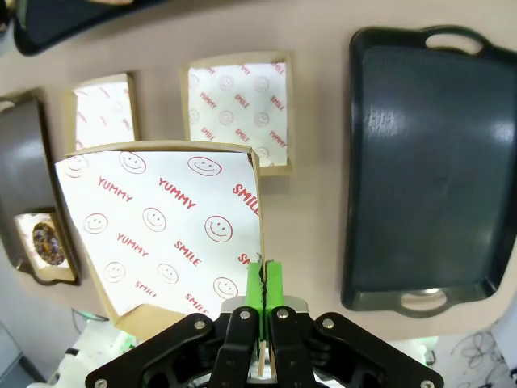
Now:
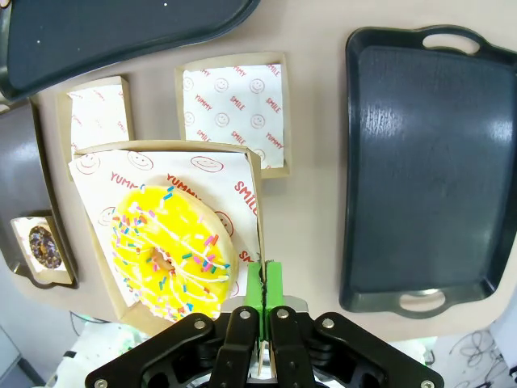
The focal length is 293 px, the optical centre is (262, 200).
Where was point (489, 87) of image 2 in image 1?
[491, 88]
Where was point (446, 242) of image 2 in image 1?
[448, 242]
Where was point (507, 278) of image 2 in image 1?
[508, 278]
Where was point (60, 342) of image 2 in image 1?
[62, 339]
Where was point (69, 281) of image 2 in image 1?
[72, 278]
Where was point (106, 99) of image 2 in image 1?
[111, 97]
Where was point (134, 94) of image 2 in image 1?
[139, 92]
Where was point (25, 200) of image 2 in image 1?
[29, 197]
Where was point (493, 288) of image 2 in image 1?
[495, 288]
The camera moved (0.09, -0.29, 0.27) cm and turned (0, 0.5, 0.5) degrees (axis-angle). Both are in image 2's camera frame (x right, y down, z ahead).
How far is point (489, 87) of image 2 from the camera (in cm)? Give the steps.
Match in image 1: (491, 88)
Lens distortion: too large to triangulate
Depth by eye ≈ 28.5 cm
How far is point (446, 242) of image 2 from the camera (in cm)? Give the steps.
Match in image 1: (448, 242)
Lens distortion: too large to triangulate
Depth by eye ≈ 37.2 cm
